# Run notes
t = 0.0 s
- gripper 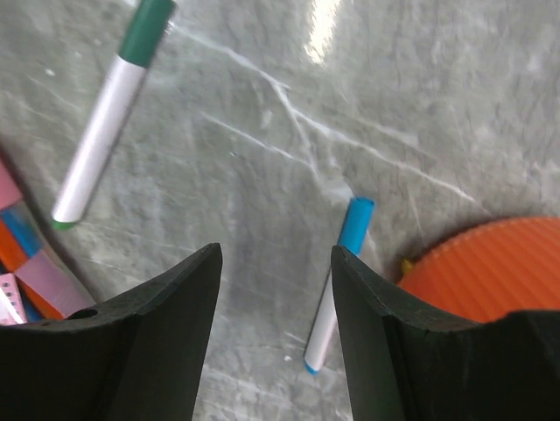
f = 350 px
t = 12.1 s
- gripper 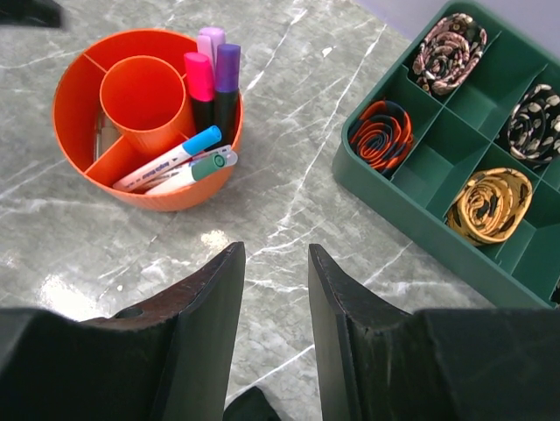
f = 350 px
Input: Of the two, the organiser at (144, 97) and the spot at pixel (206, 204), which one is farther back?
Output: spot at pixel (206, 204)
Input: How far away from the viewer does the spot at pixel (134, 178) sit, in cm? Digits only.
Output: 29.2
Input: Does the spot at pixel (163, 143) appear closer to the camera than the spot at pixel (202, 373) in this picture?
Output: No
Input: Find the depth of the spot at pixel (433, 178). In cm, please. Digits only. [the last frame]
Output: 39.4
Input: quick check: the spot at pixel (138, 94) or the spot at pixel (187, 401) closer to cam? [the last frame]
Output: spot at pixel (187, 401)
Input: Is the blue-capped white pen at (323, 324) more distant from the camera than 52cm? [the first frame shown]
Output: No
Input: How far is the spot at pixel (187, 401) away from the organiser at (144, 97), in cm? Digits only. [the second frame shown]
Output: 26.9
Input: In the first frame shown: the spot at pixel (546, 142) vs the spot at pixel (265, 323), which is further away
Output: spot at pixel (265, 323)
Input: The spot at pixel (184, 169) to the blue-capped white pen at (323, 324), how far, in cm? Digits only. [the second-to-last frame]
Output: 12.9
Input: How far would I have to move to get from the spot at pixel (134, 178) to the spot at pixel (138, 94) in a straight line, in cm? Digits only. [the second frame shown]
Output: 6.9
